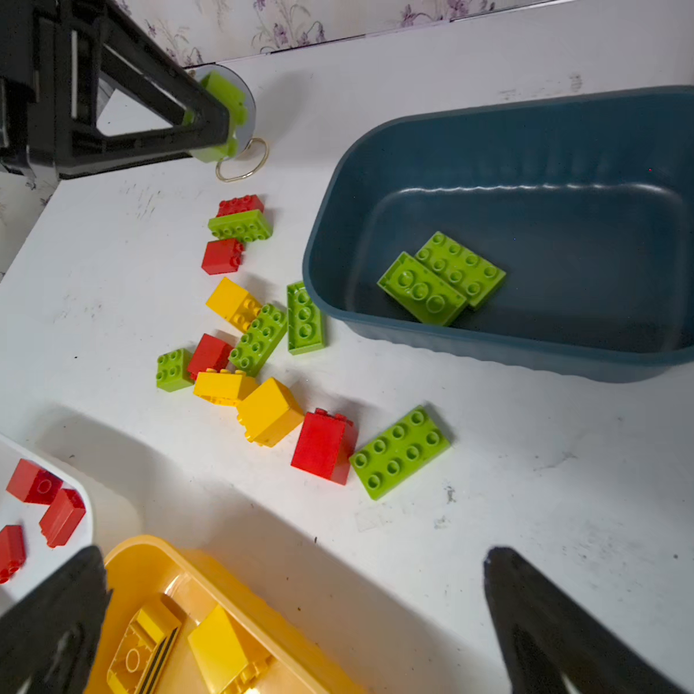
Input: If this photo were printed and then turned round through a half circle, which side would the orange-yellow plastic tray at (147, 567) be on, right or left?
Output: right
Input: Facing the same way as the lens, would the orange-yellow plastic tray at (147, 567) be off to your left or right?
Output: left
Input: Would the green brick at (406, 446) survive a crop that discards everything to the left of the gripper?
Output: yes
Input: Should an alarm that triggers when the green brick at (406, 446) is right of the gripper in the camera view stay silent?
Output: no
